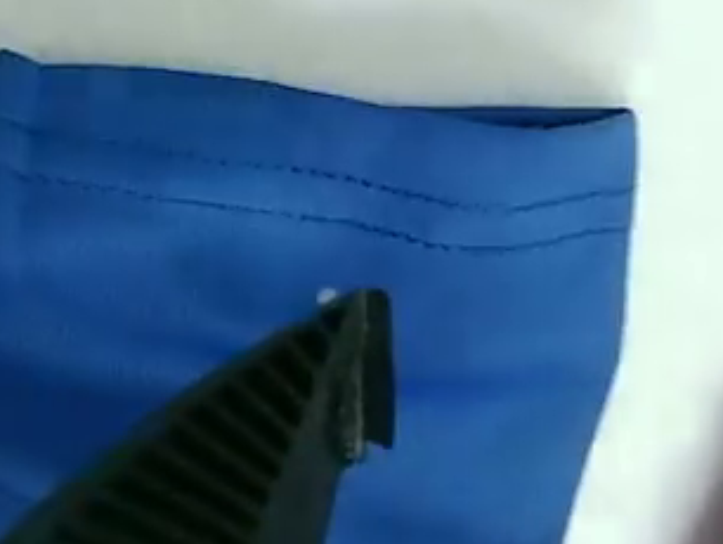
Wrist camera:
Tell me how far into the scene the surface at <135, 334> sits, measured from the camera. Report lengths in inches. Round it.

I'd estimate 7 inches.

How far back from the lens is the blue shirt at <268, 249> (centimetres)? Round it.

The depth is 17 centimetres.

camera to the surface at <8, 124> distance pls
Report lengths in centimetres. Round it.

Maybe 17 centimetres.

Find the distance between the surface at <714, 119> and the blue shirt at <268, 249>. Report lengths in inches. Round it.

Around 3 inches, point to point.

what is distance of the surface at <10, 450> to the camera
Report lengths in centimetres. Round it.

Close to 18 centimetres.

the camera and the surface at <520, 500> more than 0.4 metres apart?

No.

